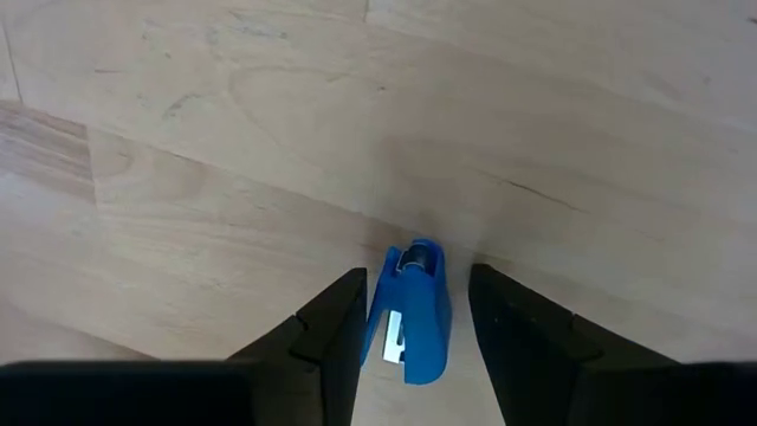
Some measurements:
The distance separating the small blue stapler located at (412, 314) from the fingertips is 0.016m.
